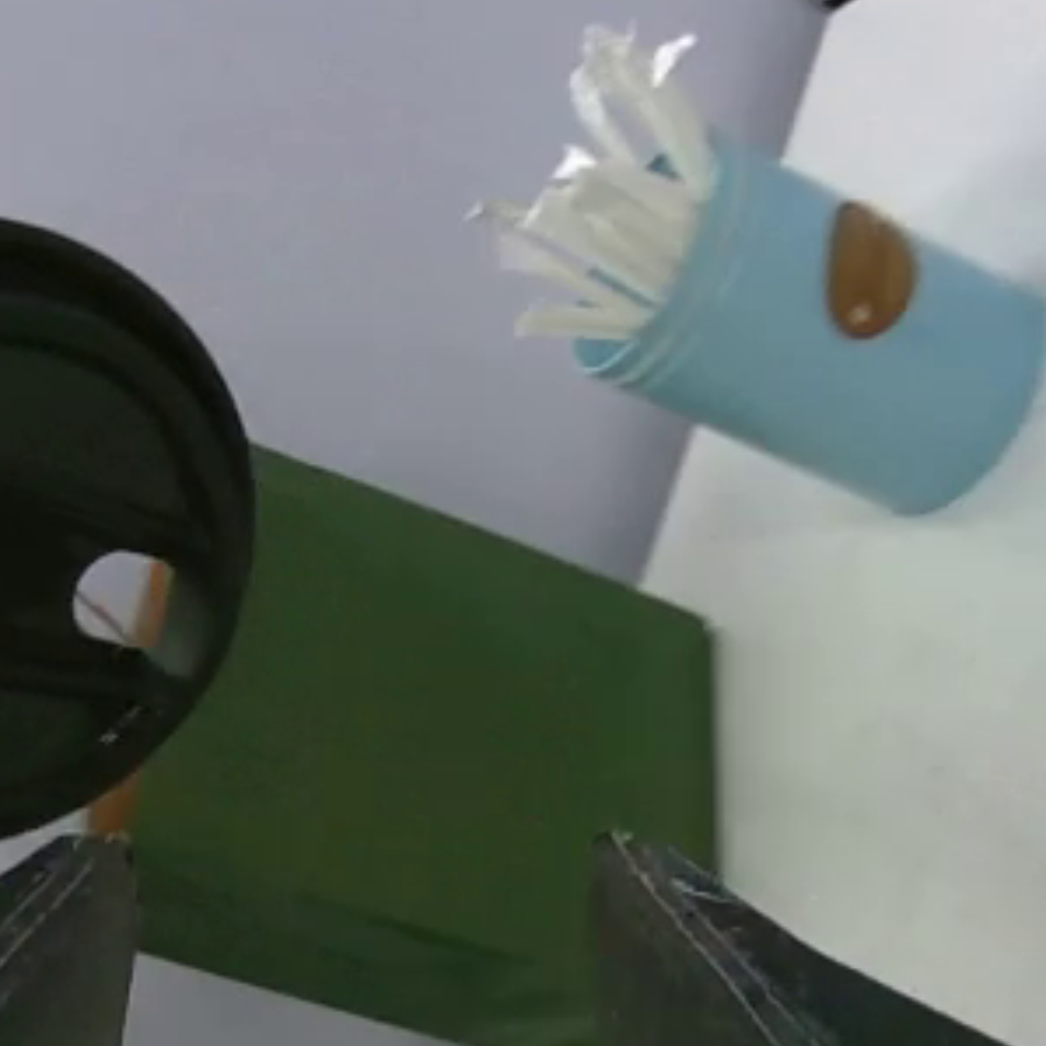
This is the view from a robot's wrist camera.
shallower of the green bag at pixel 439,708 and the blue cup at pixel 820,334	blue cup
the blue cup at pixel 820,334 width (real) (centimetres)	9.6
